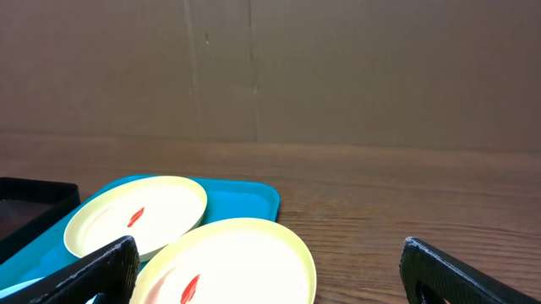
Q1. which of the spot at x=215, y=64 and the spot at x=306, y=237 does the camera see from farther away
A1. the spot at x=215, y=64

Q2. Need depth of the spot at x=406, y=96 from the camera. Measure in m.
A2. 0.54 m

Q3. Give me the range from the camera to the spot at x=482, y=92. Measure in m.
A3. 0.51 m

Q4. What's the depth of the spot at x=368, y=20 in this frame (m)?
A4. 0.51 m

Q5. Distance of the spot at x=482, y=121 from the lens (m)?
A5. 0.53 m

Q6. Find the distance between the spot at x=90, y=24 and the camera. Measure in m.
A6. 0.63 m

